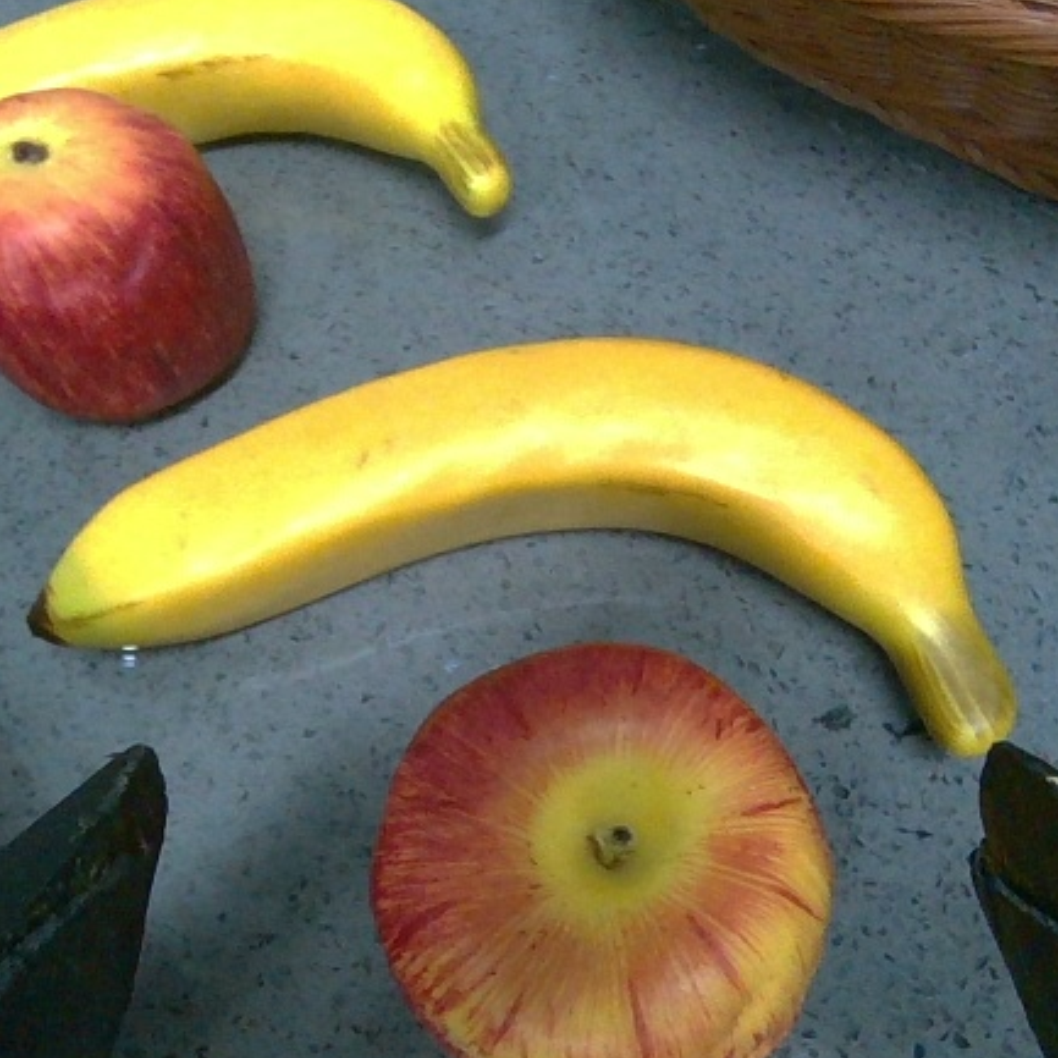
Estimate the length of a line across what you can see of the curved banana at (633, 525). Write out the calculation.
Real span ~ 15.6 cm
Edge pixels: (166, 467), (962, 566)
Span in pixels = sqrt((962 - 166)**2 + (566 - 467)**2) = 802 px
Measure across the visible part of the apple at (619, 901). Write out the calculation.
Real span ~ 6.1 cm
Edge pixels: (432, 714), (769, 1051)
Span in pixels = sqrt((769 - 432)**2 + (1051 - 714)**2) = 477 px
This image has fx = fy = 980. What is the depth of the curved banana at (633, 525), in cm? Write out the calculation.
Depth = focal length * real span / span in pixels = 980 * 15.6 / 802 = 19.1 cm
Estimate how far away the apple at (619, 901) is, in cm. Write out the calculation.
Depth = focal length * real span / span in pixels = 980 * 6.1 / 477 = 12.5 cm
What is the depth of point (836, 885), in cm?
18.1
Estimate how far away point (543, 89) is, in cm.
29.1
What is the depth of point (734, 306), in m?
0.247
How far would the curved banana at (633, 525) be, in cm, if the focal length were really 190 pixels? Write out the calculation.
Depth = focal length * real span / span in pixels = 190 * 15.6 / 802 = 3.7 cm
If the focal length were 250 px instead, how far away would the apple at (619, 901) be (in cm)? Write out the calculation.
Depth = focal length * real span / span in pixels = 250 * 6.1 / 477 = 3.2 cm
